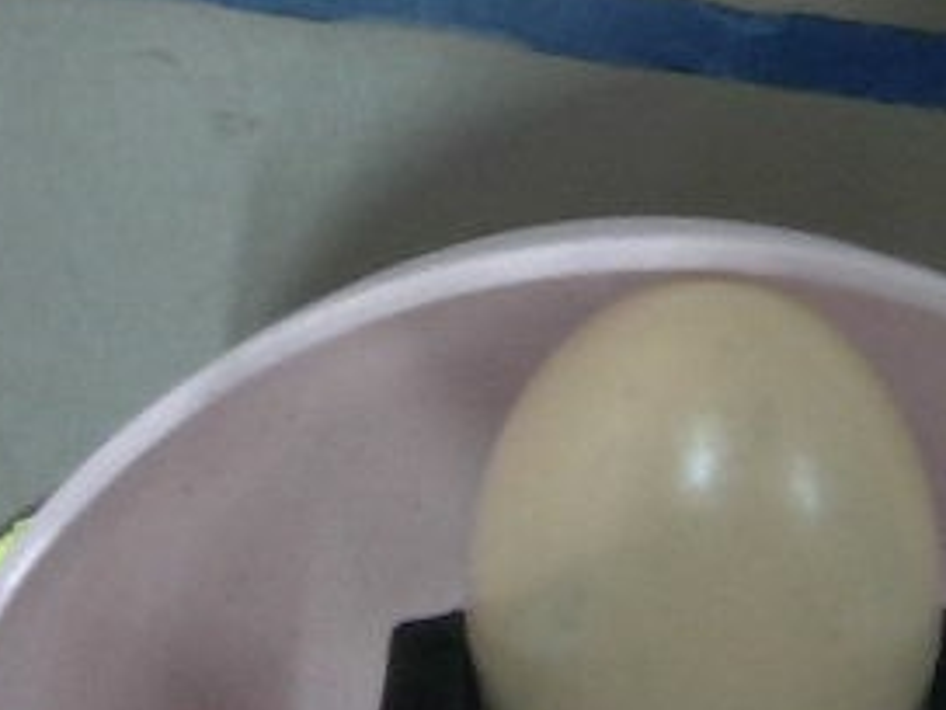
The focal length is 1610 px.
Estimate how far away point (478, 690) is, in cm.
15.2
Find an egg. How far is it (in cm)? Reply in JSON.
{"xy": [704, 562], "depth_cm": 14.0}
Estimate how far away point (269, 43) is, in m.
0.208
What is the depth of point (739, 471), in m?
0.141
